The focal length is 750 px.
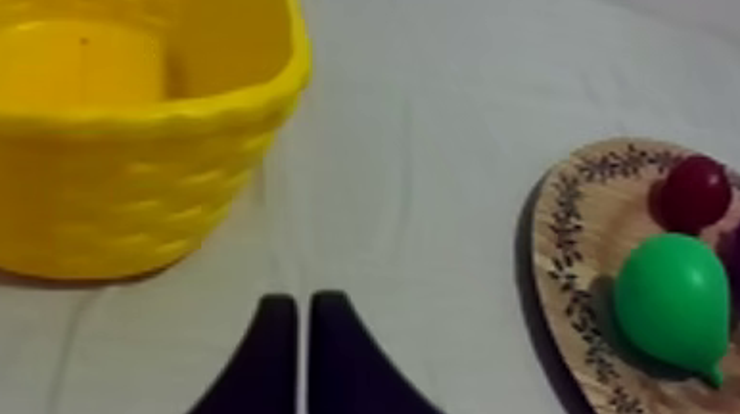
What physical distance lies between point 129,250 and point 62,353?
0.05 metres

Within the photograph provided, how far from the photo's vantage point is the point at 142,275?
335mm

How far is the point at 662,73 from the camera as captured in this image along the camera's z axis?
2.215 feet

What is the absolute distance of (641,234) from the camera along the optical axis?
1.553 ft

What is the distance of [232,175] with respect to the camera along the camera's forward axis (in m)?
0.30

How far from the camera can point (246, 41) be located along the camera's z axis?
1.158 feet

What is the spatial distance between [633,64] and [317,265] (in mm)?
437

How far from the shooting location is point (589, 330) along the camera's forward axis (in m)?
0.38

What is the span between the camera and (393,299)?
374 mm

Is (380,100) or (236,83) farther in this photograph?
(380,100)

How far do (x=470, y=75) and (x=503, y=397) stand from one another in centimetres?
28.0

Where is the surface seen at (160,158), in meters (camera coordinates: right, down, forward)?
(-0.077, -0.018, 0.266)

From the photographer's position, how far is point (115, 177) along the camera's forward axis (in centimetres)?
26.5

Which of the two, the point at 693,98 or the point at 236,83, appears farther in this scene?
the point at 693,98

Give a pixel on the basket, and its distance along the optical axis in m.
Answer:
(81, 71), 0.409 m

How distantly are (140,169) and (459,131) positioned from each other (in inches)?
10.84

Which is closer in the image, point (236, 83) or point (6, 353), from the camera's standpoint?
point (6, 353)

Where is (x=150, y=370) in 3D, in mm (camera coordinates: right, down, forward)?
(-92, 70, 300)
